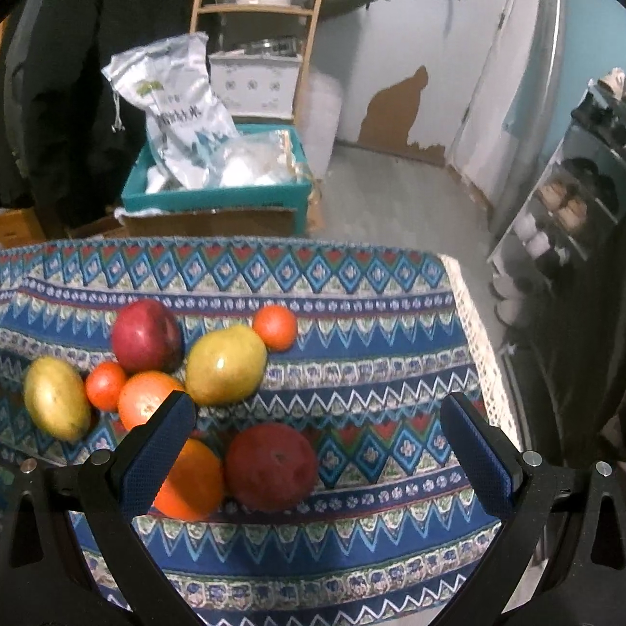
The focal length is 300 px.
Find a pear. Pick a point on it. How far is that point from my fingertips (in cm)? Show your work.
Where the fingertips would meet: pixel (321, 393), depth: about 12.9 cm
Pear: pixel (228, 359), depth: about 22.7 cm
Forward = object depth - fingertip depth = 22.7 - 12.9 = 9.8 cm
Right of the fingertips: about -7.3 cm
Down from the fingertips: about 0.2 cm
Distance = sqrt(forward^2 + right^2 + down^2) = sqrt(9.8^2 + (-7.3)^2 + 0.2^2) = 12.2 cm
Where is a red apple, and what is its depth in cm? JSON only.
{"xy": [271, 463], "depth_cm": 18.2}
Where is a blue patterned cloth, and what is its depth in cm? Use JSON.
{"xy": [392, 529], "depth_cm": 20.2}
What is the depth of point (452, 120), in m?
1.331
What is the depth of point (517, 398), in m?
0.660
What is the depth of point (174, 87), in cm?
41.1
